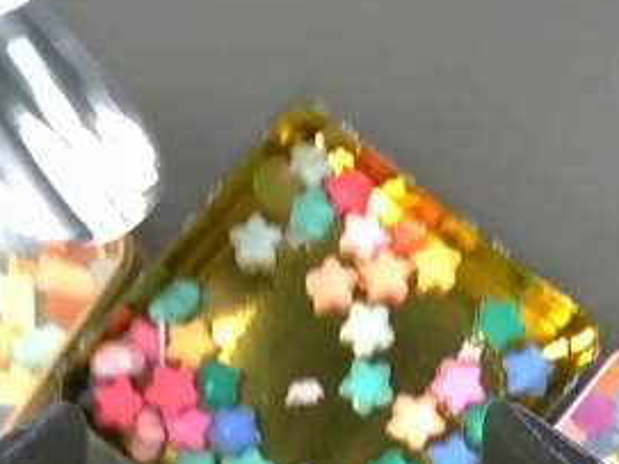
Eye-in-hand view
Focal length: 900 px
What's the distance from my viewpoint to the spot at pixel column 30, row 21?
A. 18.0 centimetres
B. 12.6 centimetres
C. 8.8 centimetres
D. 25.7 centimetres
D
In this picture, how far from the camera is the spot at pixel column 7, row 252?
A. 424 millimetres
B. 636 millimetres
A
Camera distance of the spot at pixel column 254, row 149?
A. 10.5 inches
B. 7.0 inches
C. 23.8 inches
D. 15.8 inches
D
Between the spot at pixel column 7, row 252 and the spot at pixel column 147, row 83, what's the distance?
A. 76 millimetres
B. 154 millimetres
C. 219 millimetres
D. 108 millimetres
D
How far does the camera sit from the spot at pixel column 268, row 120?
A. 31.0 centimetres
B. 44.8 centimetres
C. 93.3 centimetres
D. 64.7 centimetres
B
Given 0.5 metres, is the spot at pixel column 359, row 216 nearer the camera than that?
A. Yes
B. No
A
